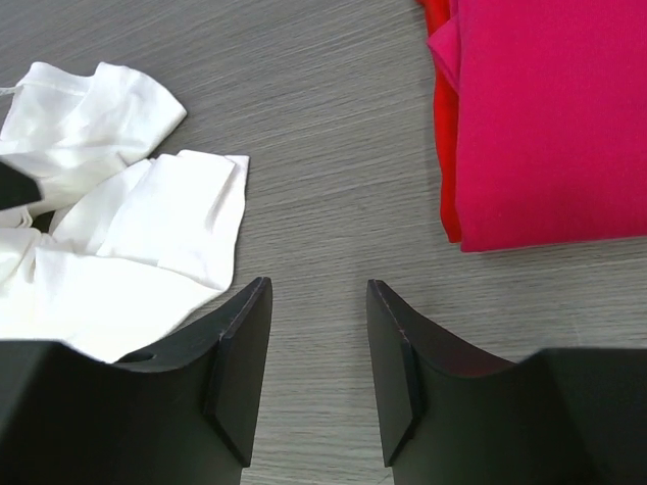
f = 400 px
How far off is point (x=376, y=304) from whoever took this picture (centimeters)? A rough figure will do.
Approximately 12 centimeters.
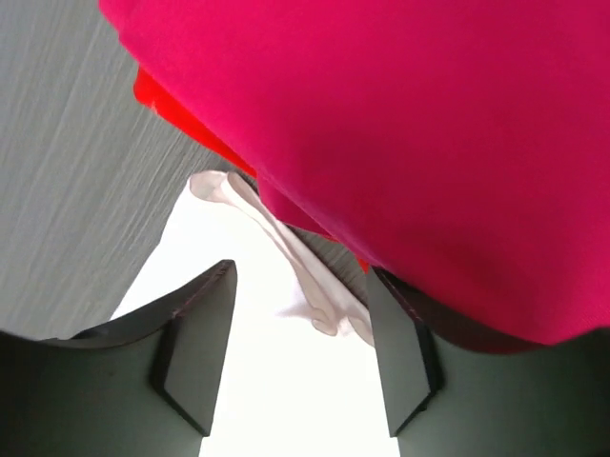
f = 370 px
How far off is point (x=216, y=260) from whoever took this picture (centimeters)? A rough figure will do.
Approximately 23 centimeters.
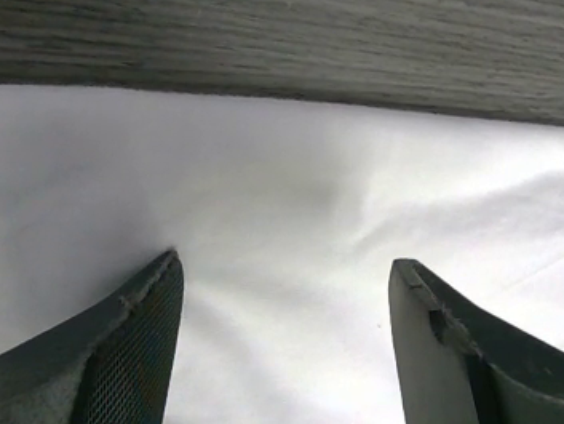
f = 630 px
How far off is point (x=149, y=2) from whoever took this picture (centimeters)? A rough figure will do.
Approximately 12 centimeters.
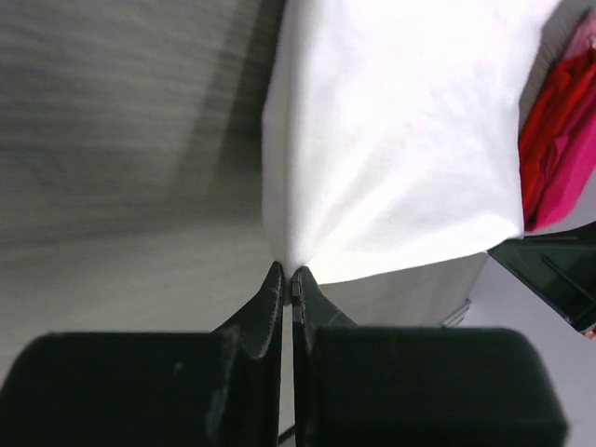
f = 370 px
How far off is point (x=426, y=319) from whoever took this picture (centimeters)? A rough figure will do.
Approximately 55 centimeters.
